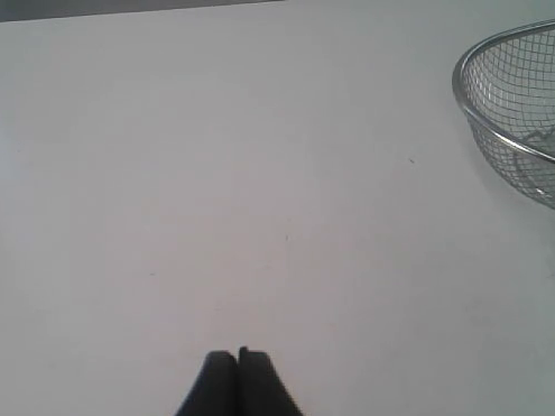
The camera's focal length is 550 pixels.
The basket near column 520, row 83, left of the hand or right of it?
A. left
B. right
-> B.
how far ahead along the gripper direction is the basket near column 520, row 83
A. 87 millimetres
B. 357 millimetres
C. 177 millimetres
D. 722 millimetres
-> B.
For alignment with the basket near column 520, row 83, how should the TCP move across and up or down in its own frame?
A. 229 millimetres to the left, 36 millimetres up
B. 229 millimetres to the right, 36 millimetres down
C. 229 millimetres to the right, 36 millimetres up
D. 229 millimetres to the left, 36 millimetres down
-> C.
